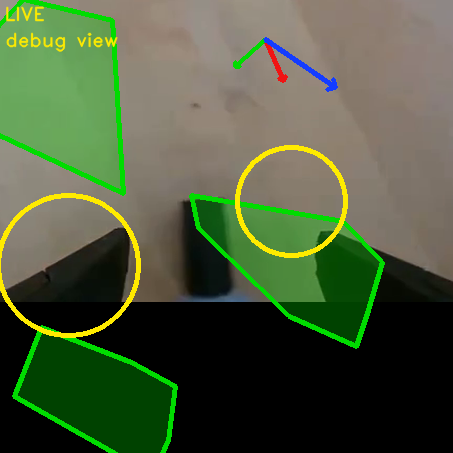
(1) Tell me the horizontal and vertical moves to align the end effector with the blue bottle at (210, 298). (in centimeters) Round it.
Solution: 0 centimetres to the left; 2 centimetres down.
